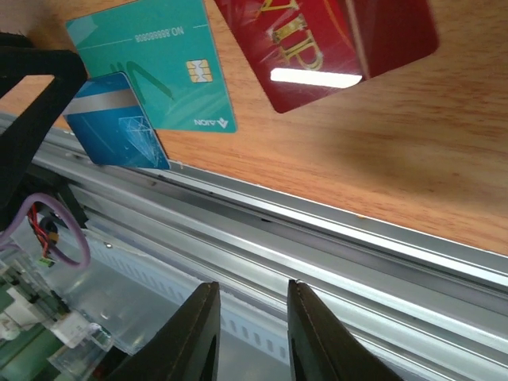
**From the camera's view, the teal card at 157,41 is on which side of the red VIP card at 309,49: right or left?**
Left.

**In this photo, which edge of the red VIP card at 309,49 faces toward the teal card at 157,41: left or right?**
Left.

